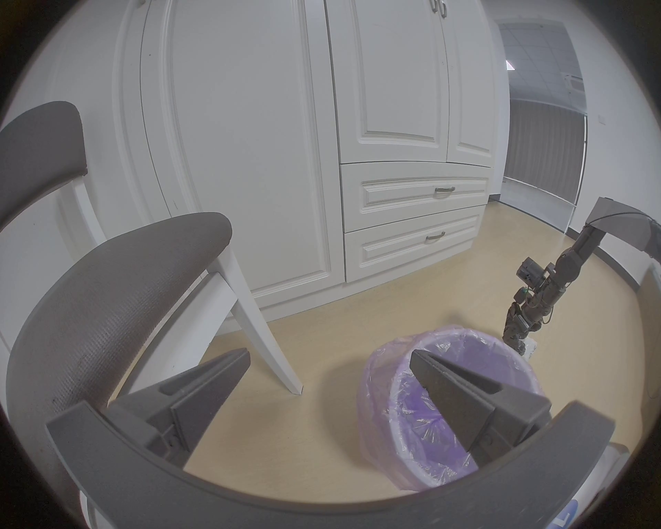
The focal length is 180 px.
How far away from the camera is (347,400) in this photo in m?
0.36

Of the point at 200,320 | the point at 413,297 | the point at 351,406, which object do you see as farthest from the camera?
the point at 413,297

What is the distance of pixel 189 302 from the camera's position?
119mm

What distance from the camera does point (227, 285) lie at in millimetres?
169

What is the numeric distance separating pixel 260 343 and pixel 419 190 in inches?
22.90

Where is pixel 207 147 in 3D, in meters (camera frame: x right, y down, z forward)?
(-0.241, -0.231, 0.269)

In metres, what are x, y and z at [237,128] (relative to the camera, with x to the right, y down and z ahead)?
(-0.182, -0.267, 0.273)

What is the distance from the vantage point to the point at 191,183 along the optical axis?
0.29 m

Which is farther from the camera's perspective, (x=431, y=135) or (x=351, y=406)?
(x=431, y=135)

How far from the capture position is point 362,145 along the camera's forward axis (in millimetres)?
378

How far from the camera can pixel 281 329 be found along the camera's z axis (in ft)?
1.82

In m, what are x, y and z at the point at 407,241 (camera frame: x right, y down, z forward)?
(0.274, -0.082, 0.602)

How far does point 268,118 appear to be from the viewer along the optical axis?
0.28 meters

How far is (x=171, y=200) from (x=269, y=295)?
35.2 centimetres

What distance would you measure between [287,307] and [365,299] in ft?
0.92

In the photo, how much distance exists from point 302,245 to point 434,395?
1.428 ft

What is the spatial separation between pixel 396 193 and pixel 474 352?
436 millimetres

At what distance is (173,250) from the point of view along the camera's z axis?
99mm

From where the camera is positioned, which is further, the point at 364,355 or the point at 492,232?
the point at 492,232

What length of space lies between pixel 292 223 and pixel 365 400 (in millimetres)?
387

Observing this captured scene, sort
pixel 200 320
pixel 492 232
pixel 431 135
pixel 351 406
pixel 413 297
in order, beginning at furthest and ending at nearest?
1. pixel 492 232
2. pixel 413 297
3. pixel 431 135
4. pixel 351 406
5. pixel 200 320

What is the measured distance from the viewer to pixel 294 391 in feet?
1.20
